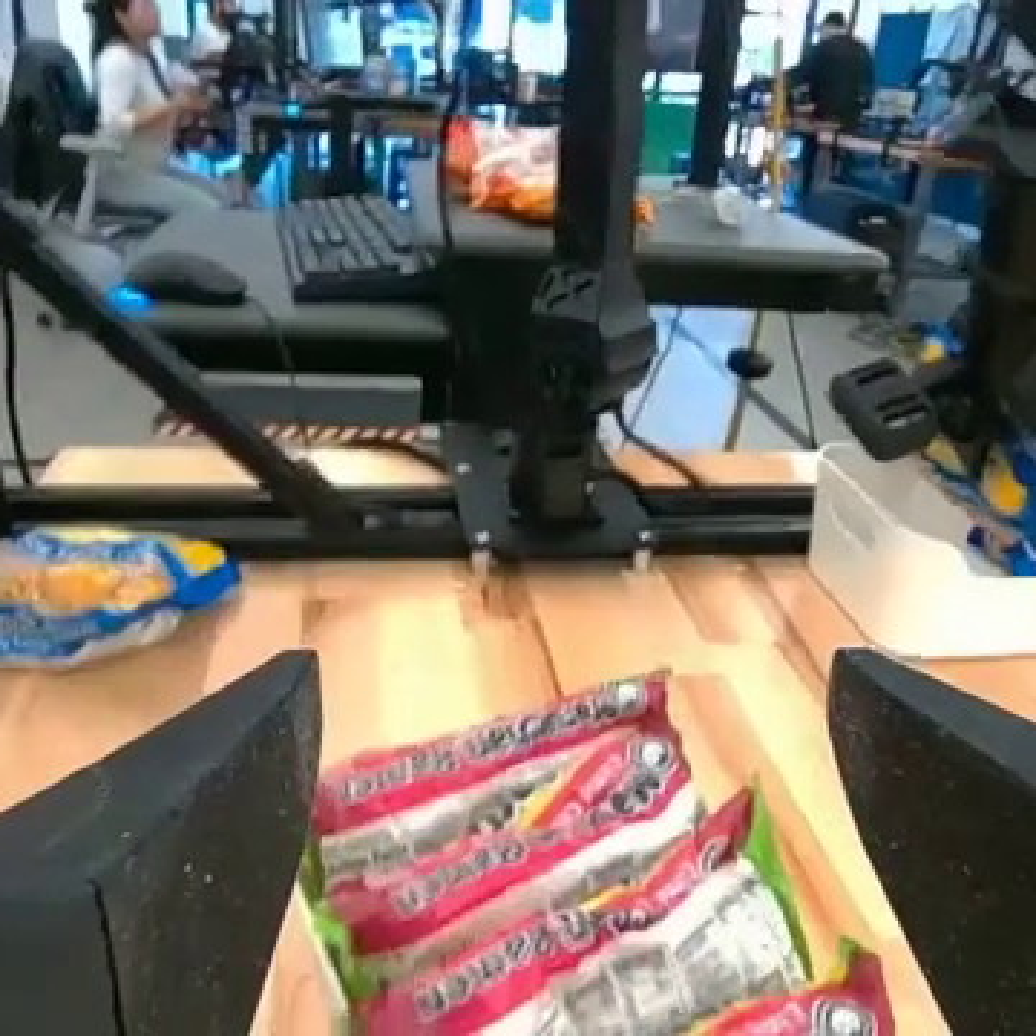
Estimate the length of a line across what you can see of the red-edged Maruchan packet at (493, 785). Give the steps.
Real size ≈ 2.9 cm
Endpoints: (474, 728), (506, 824)
Size in the image = √((506 − 474)² + (824 − 728)²) = 101 px
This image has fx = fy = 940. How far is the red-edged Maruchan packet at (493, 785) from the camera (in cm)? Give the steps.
Distance from the camera = focal length × real size / size in the image = 940 × 2.9 / 101 = 27.0 cm
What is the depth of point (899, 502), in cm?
59.6
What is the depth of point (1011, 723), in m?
0.083
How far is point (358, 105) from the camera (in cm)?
337.2
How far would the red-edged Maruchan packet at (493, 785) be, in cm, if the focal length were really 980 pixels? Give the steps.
Distance from the camera = focal length × real size / size in the image = 980 × 2.9 / 101 = 28.1 cm
